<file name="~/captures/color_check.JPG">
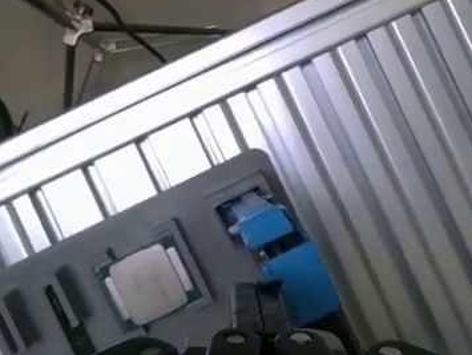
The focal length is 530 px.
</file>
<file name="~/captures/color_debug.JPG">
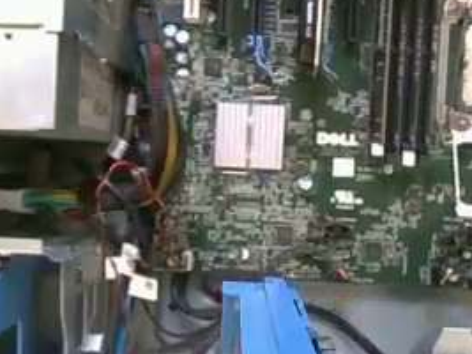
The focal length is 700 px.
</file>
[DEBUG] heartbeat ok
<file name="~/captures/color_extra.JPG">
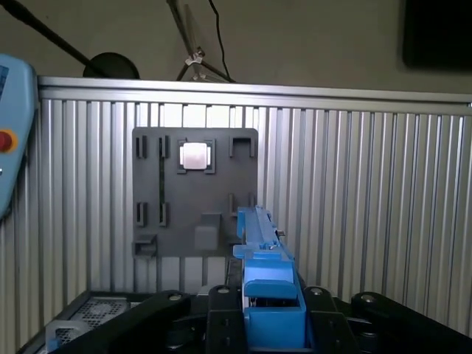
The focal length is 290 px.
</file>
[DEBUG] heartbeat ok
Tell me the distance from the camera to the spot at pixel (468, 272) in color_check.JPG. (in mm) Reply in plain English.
Roughly 357 mm.

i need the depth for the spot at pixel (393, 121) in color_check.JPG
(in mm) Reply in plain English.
Close to 355 mm.

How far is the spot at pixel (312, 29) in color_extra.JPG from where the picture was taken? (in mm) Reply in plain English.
Roughly 1319 mm.

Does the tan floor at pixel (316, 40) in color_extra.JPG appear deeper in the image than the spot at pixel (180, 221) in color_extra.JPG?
Yes.

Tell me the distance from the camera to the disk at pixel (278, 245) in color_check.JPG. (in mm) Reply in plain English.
Roughly 201 mm.

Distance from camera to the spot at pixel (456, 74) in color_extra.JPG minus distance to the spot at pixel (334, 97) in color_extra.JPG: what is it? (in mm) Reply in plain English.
By about 838 mm.

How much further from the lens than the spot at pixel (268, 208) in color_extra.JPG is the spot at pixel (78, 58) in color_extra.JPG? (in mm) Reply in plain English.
The gap is 500 mm.

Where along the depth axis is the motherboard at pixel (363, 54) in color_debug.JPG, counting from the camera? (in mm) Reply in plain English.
I'd estimate 460 mm.

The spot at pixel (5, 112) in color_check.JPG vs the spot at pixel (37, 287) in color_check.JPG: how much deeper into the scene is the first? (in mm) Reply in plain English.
Looks like 779 mm.

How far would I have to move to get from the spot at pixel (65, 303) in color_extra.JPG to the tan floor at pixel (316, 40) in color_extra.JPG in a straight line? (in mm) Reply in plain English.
~1356 mm

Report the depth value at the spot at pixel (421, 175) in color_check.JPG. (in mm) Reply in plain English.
Roughly 355 mm from the viewpoint.

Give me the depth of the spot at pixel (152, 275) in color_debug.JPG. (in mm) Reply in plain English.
465 mm, roughly.

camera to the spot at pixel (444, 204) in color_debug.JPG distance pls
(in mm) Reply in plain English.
About 459 mm from the camera.

